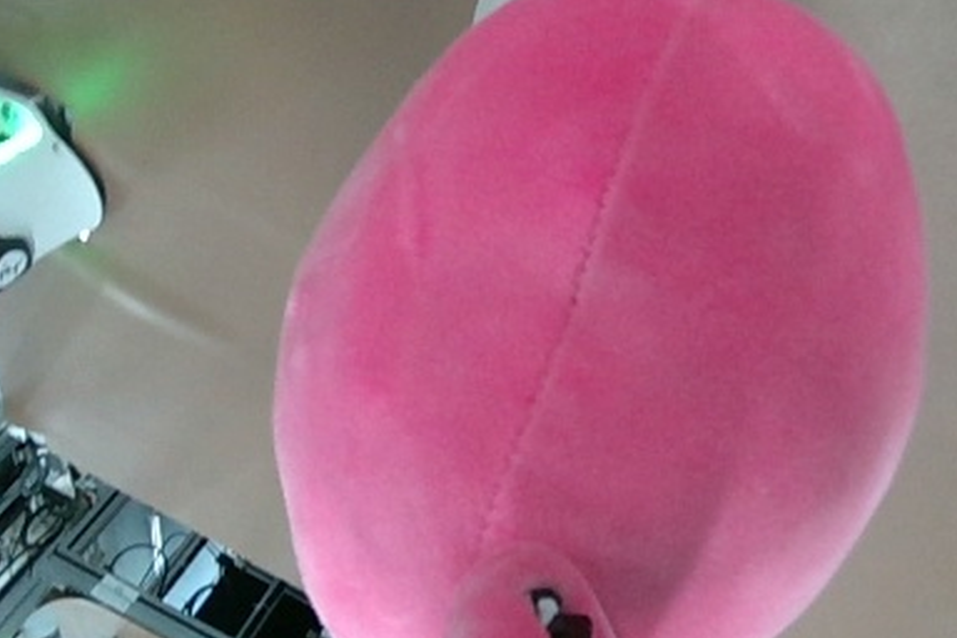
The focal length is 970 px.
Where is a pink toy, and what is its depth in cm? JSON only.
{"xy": [604, 337], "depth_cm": 15.7}
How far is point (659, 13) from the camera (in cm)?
17.8
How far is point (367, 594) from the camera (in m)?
0.15
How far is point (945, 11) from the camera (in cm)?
50.9
